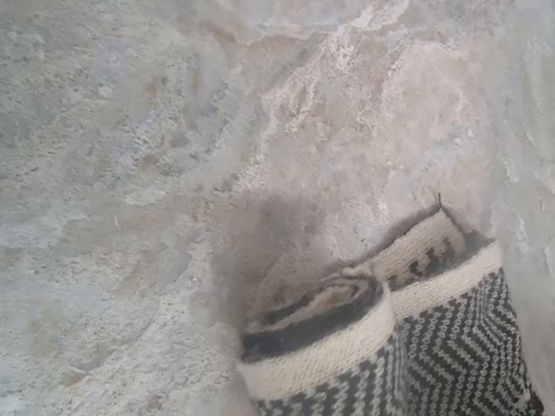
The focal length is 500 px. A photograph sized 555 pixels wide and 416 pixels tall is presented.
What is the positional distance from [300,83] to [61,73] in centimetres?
11.2

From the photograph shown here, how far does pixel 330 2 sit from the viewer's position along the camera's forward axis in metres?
0.294

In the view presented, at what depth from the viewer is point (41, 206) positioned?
21.5 centimetres

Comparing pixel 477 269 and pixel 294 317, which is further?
pixel 477 269

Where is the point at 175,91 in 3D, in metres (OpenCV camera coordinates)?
(-0.044, -0.048, 0.247)

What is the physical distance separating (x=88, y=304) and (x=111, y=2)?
4.79 inches

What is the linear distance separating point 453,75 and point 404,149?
0.074 m

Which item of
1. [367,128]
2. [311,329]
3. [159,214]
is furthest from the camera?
[367,128]

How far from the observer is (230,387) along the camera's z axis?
23.5 cm

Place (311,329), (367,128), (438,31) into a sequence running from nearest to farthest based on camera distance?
(311,329)
(367,128)
(438,31)

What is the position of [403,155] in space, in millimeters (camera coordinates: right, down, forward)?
(79, -30, 304)

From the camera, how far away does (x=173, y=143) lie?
0.242 metres

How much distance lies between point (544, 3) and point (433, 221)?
229 millimetres

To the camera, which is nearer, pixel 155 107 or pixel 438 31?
pixel 155 107

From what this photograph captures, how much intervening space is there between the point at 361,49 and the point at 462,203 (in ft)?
0.377

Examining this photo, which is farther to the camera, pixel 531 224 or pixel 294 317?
pixel 531 224

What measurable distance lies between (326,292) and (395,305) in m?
0.054

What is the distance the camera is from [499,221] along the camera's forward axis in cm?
33.9

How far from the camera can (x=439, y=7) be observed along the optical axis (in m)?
0.337

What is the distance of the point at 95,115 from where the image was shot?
230 millimetres

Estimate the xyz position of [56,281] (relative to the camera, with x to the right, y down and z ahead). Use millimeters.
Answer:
(-84, 29, 213)

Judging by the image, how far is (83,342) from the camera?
21.3cm

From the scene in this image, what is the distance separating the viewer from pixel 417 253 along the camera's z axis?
0.298 m
